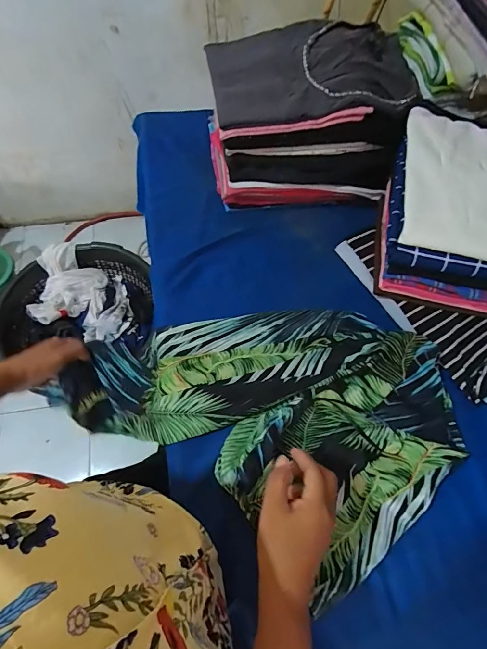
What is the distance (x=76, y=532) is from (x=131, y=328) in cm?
99.6

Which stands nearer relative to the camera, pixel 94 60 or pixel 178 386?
pixel 178 386

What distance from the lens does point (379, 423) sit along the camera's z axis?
0.47 meters

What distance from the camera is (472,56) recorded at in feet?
1.72

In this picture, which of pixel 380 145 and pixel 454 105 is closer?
pixel 380 145

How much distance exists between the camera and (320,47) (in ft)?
1.82

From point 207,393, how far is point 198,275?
0.611 feet

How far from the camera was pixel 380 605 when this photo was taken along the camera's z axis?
393 millimetres

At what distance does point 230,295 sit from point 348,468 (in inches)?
11.33

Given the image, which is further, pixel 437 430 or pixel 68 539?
pixel 437 430

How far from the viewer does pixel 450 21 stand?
547 mm

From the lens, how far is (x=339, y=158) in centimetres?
55.4

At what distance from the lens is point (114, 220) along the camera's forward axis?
5.426 feet

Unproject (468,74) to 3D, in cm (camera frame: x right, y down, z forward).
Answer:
(33.7, -37.3, 53.8)

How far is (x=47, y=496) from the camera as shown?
0.21 meters

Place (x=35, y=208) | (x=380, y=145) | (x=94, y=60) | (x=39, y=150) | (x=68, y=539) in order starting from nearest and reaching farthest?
(x=68, y=539)
(x=380, y=145)
(x=94, y=60)
(x=39, y=150)
(x=35, y=208)

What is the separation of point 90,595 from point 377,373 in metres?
0.41

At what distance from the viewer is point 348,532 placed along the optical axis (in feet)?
1.31

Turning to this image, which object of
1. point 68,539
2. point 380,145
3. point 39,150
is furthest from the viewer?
point 39,150

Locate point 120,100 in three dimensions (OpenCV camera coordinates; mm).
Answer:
(-431, -783, 1259)

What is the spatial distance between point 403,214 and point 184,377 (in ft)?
1.15

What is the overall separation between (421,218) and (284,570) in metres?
0.41

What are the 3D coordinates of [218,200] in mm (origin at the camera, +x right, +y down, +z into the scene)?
(-42, -209, 607)
